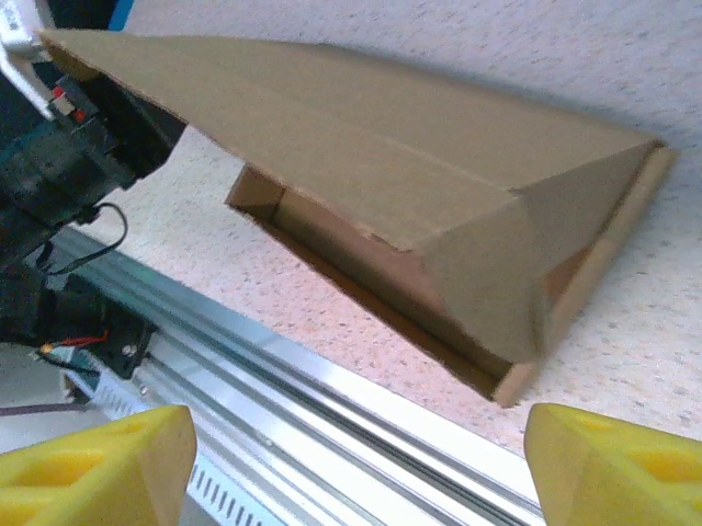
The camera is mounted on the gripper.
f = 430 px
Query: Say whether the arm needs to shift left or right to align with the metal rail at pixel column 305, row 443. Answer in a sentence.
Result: To bring the tool in line with the metal rail at pixel column 305, row 443, nudge it left.
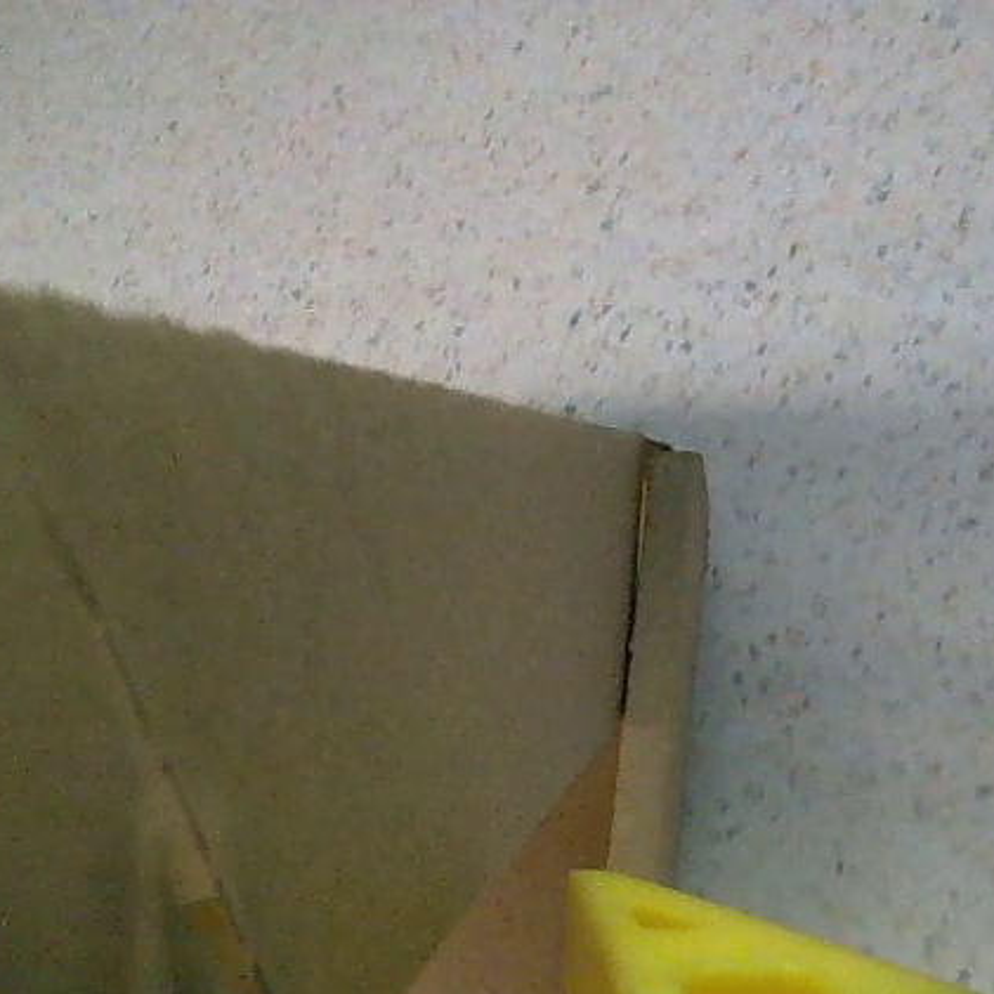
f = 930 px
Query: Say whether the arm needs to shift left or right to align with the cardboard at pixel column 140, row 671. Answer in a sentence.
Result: To bring the tool in line with the cardboard at pixel column 140, row 671, nudge it left.
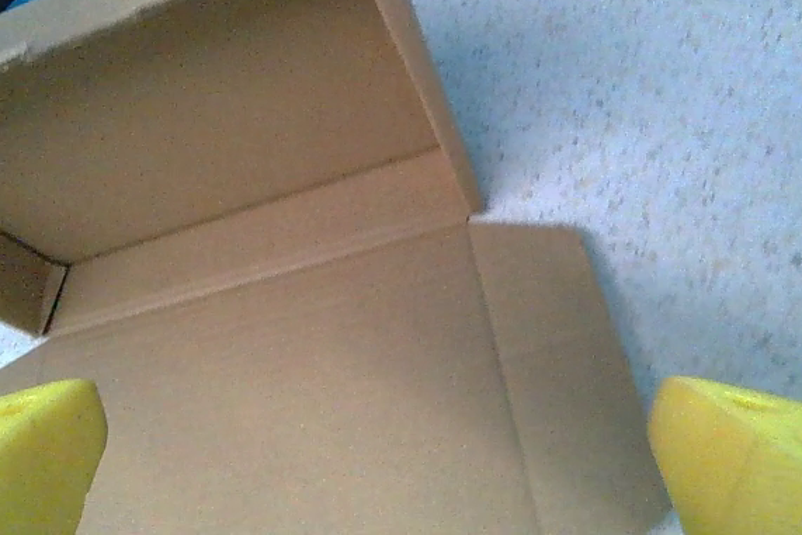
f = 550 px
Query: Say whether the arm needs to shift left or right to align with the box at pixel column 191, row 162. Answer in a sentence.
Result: To bring the tool in line with the box at pixel column 191, row 162, nudge it left.
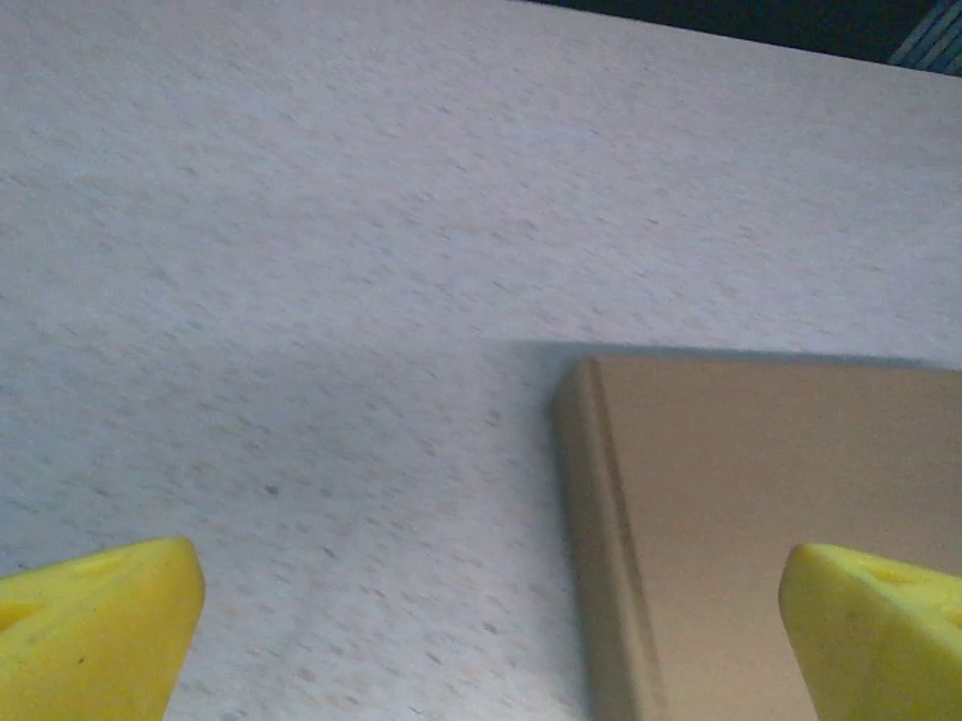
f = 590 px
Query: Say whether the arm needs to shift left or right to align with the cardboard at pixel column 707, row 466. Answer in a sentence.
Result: To bring the tool in line with the cardboard at pixel column 707, row 466, nudge it right.
